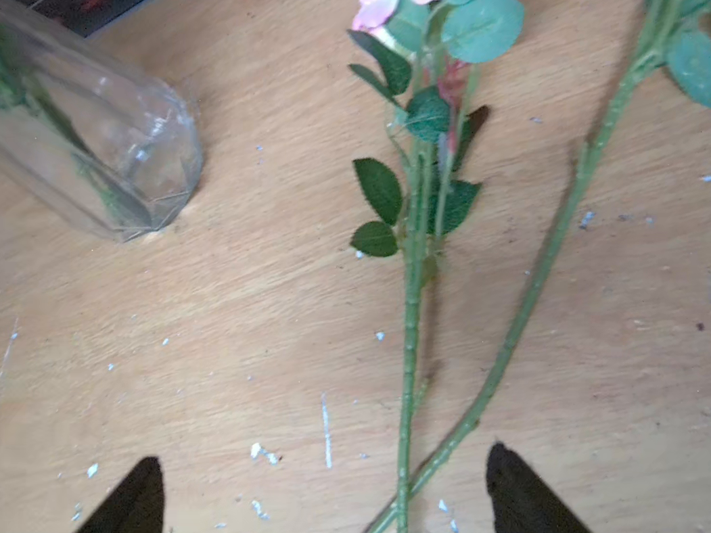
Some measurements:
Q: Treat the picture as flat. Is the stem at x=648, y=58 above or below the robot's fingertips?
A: above
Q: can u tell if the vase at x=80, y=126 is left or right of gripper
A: left
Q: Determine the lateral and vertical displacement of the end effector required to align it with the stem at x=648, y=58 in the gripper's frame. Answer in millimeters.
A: right by 149 mm, up by 57 mm
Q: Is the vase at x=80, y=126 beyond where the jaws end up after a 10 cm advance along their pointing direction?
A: yes
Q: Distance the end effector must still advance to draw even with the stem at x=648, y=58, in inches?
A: about 6.1 in
